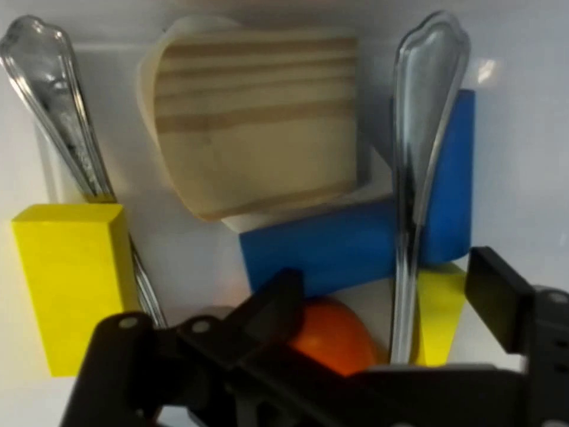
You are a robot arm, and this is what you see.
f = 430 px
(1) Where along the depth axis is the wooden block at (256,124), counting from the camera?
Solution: It's roughly 14 cm from the lens.
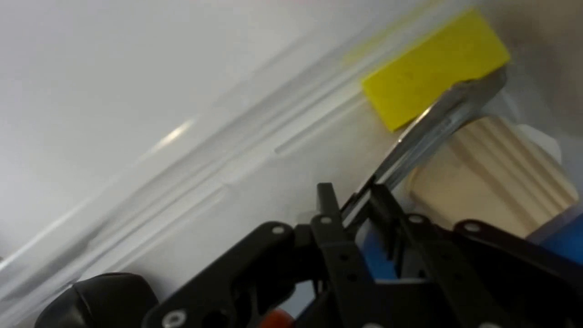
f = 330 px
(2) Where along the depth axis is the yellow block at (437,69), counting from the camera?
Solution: It's roughly 15 cm from the lens.
